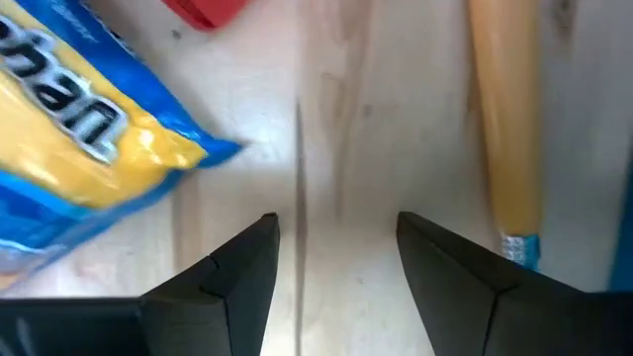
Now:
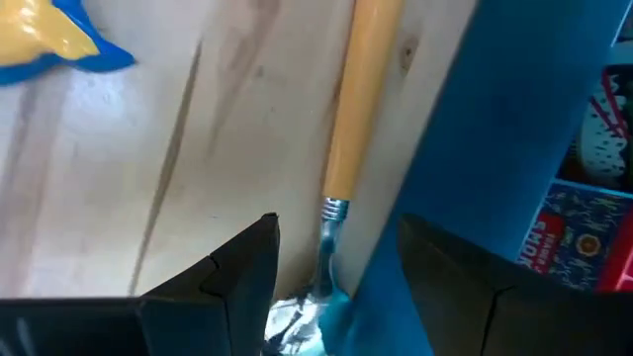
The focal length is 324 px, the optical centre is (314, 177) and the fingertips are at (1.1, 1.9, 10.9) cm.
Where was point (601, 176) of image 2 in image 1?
out of view
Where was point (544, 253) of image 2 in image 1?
out of view
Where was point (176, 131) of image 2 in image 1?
[298, 194]
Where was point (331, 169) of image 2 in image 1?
[500, 197]
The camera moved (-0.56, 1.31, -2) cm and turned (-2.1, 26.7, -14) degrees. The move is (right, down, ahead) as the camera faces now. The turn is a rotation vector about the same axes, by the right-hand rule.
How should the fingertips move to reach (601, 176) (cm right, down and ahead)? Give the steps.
Same point in image 1: out of view, so can't triangulate
Depth ≈ 13.4 cm
Right of the camera ≈ 12.1 cm
Down from the camera ≈ 0.0 cm
From the fingertips = (right, down, depth) - fingertips = (12.1, 0.0, 13.4) - (1.1, 1.9, 10.9) = (11.0, -1.9, 2.5) cm
Between the fingers? no
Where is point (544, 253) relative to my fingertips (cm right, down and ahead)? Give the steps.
Same point in image 1: out of view, so can't triangulate
Depth ≈ 14.5 cm
Right of the camera ≈ 10.5 cm
Down from the camera ≈ 3.5 cm
From the fingertips = (right, down, depth) - fingertips = (10.5, 3.5, 14.5) - (1.1, 1.9, 10.9) = (9.4, 1.6, 3.6) cm
Between the fingers? no
